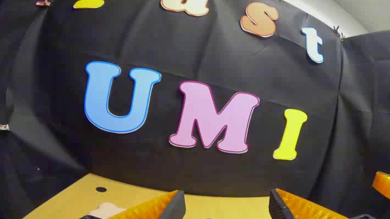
Q1. Work out how far pixel (194, 38) is from pixel (224, 88). Use meters.
A1. Close to 0.289 meters.

Q2. Please report the distance between the lens and pixel (90, 137). Use meters.
A2. About 0.743 meters from the camera.

Q3. Range to pixel (231, 103)? Use meters.
A3. Approximately 0.766 meters.

Q4. What distance is pixel (143, 59) from the camera at? Use meters.
A4. Approximately 0.714 meters.

Q5. What depth does the camera see pixel (116, 117) at? Use meters.
A5. Close to 0.708 meters.

Q6. Depth to pixel (224, 88), please. Use meters.
A6. I'd estimate 0.763 meters.

Q7. Quick check: how far is pixel (116, 117) from pixel (283, 106)? Use meters.
A7. My estimate is 0.769 meters.

Q8. What distance is there between pixel (90, 137) and pixel (231, 103)? Use meters.
A8. roughly 0.692 meters

